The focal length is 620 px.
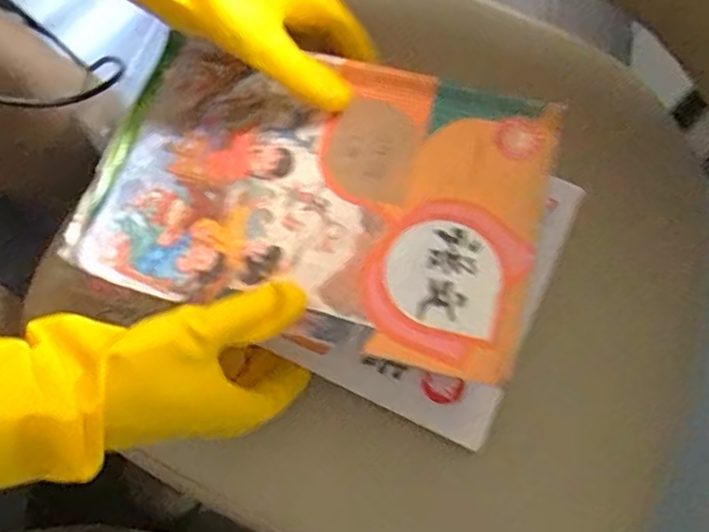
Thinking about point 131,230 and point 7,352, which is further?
point 131,230

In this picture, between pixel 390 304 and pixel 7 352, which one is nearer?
pixel 7 352

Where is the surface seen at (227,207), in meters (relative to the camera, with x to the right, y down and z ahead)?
(-0.079, -0.037, 0.387)

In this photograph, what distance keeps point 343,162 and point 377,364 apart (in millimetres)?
137

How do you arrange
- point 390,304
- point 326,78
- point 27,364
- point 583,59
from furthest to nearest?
point 583,59 > point 326,78 > point 390,304 > point 27,364

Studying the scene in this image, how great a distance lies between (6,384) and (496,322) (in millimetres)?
249

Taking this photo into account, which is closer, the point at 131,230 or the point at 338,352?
the point at 131,230

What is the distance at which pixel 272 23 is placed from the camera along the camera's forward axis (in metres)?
0.379

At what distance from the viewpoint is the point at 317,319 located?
0.361 meters

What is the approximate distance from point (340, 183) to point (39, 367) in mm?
199

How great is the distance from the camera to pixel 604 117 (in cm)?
54.2

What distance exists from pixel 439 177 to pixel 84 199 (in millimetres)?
227

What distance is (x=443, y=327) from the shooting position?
35.6 cm

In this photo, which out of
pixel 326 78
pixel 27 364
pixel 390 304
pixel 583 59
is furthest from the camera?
pixel 583 59

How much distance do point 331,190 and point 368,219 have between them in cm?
3.1

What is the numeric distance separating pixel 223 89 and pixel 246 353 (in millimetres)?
181

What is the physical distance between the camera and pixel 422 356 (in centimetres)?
35.3

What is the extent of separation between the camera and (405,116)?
409 mm

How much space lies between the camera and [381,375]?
42.2 cm

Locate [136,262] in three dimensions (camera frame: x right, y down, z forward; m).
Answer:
(-0.131, -0.002, 0.371)

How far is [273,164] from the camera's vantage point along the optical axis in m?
0.400

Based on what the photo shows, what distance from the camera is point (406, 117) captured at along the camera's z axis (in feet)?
1.343

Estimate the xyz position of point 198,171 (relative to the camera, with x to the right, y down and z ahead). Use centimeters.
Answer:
(-10.0, -6.1, 39.9)
